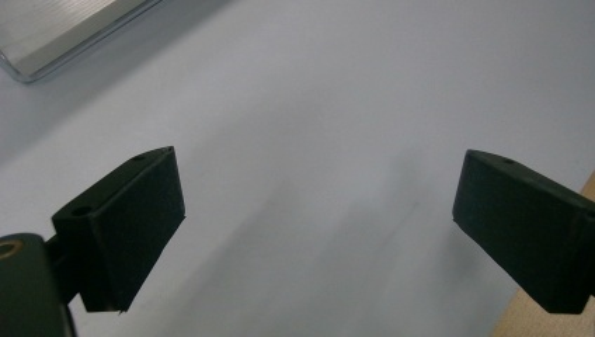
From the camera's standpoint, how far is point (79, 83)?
6.89 inches

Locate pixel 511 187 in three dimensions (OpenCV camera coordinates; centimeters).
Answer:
(5.2, 0.4, 7.3)

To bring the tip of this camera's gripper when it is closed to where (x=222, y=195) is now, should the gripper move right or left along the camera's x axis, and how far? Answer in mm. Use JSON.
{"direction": "left", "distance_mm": 43}

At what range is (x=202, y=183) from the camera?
139mm

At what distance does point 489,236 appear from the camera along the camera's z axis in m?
0.080

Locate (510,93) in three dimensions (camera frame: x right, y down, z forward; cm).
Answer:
(10.4, -3.7, 14.8)

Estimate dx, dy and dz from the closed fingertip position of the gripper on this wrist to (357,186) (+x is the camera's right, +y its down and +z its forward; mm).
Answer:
(16, 6, 20)

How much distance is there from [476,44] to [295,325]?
167 mm

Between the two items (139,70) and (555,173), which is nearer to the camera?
(555,173)

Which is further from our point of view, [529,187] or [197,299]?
[197,299]

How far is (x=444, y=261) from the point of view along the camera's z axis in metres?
0.115

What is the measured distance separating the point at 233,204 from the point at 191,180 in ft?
0.080

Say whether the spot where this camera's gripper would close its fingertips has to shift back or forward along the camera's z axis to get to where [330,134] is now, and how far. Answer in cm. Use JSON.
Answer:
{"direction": "forward", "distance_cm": 3.4}

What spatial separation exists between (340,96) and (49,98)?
6.42 inches

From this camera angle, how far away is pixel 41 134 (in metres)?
0.160

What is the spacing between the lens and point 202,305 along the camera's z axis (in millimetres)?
115

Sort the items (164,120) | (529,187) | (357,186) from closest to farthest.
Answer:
(529,187) < (357,186) < (164,120)

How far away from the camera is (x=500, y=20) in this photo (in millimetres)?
170

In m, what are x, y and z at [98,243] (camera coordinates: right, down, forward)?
(-0.040, 0.015, 0.061)

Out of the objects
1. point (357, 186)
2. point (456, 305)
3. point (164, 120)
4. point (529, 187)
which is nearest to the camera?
point (529, 187)

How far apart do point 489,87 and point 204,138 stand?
143 mm

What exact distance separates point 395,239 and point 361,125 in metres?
0.056

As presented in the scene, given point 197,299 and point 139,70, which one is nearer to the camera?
point 197,299

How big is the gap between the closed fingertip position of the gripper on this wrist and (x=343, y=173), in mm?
26

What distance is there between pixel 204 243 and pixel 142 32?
0.146 m

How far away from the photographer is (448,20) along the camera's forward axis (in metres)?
0.173

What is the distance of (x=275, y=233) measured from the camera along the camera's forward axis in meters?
0.125
